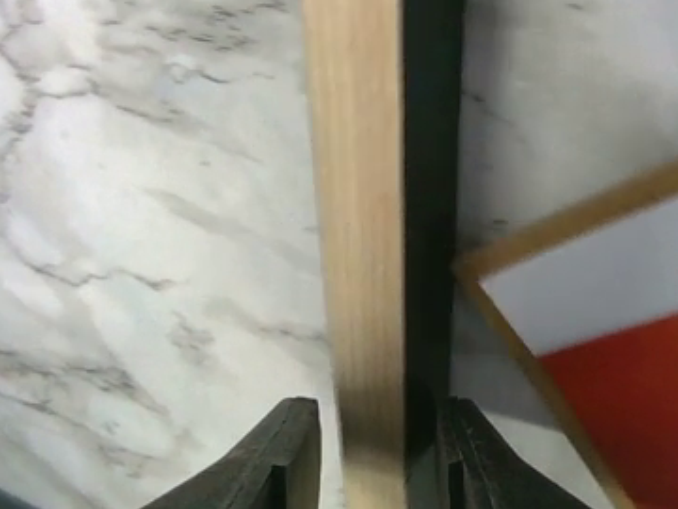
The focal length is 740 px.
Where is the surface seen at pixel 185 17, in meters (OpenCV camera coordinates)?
(-0.027, -0.041, 0.137)

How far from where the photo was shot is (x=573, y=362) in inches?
4.80

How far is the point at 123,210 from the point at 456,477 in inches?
4.30

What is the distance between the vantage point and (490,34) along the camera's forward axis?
109 millimetres

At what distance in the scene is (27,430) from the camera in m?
0.279

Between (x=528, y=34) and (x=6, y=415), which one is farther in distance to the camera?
(x=6, y=415)

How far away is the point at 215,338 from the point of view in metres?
0.185

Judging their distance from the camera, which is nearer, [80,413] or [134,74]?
[134,74]

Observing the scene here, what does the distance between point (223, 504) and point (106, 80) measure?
0.099 m

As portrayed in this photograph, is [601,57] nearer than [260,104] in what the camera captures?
Yes

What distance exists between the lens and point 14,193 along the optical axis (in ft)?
0.642

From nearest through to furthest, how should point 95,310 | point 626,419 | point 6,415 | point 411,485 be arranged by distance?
point 626,419 → point 411,485 → point 95,310 → point 6,415

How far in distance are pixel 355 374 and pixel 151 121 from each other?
6.8cm

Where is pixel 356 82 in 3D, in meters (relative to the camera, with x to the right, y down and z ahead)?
(0.002, -0.022, 0.097)

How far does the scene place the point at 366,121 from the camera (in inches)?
3.92

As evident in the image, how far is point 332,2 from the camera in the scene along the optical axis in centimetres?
9.3

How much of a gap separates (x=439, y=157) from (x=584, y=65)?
0.025 m

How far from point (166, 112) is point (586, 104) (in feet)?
0.274

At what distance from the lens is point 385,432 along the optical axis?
133 millimetres

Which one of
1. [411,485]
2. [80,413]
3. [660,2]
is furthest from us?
[80,413]

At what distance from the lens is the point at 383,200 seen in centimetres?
10.5

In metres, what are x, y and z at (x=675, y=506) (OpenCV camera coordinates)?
(0.062, 0.046, 0.127)

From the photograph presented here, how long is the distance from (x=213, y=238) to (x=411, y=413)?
6.2 cm
